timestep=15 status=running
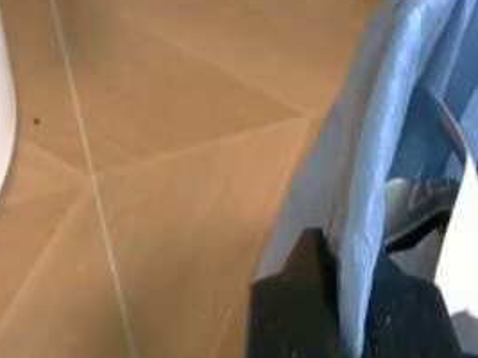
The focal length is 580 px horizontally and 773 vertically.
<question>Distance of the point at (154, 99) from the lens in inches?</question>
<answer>Roughly 21.2 in from the viewpoint.</answer>
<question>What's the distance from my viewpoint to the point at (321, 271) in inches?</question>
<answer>Roughly 4.5 in from the viewpoint.</answer>
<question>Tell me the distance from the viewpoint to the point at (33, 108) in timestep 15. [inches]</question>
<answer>About 20.4 in from the camera.</answer>
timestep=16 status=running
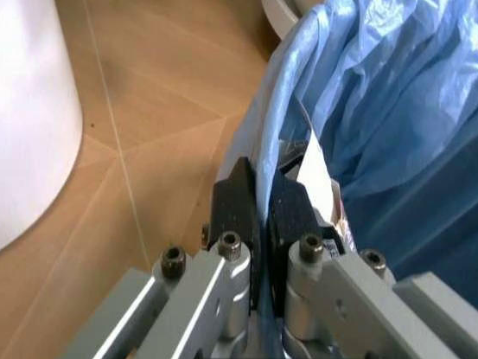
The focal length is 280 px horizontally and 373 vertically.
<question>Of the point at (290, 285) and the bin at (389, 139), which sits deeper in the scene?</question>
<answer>Probably the bin at (389, 139).</answer>
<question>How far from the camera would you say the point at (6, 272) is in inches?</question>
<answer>About 14.0 in from the camera.</answer>
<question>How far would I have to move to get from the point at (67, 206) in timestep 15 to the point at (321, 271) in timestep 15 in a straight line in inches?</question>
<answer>15.3 in or so.</answer>
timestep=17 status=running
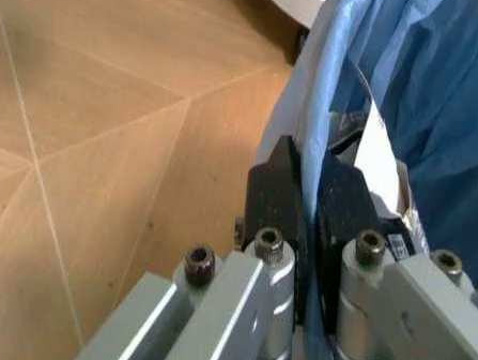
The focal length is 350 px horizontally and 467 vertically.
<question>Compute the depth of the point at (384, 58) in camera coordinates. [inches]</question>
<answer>I'd say 6.4 in.</answer>
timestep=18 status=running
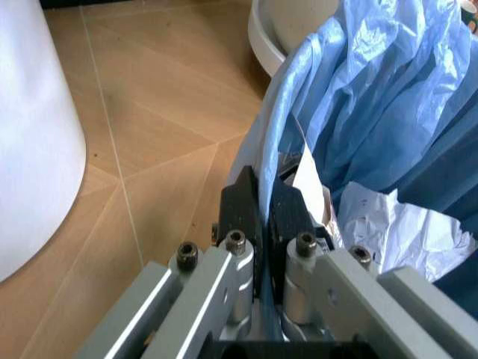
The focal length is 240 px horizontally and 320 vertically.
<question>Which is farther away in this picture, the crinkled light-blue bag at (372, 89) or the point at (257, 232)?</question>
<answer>My answer is the crinkled light-blue bag at (372, 89).</answer>
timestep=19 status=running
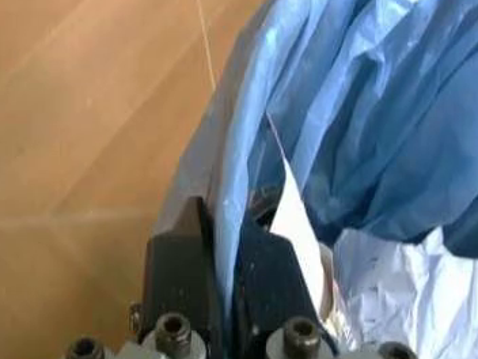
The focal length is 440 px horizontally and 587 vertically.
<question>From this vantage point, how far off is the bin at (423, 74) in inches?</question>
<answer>Maybe 8.1 in.</answer>
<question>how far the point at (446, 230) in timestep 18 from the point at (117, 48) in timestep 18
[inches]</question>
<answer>26.4 in or so.</answer>
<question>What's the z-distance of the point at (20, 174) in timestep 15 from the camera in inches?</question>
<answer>19.0 in from the camera.</answer>
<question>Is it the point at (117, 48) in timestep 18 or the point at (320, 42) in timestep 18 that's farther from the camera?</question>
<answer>The point at (117, 48) in timestep 18 lies farther out.</answer>
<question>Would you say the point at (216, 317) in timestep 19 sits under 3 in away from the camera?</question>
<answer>no</answer>
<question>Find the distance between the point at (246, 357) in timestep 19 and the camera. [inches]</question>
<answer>Maybe 3.8 in.</answer>
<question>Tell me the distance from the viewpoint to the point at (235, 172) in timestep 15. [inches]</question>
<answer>About 19.9 in from the camera.</answer>
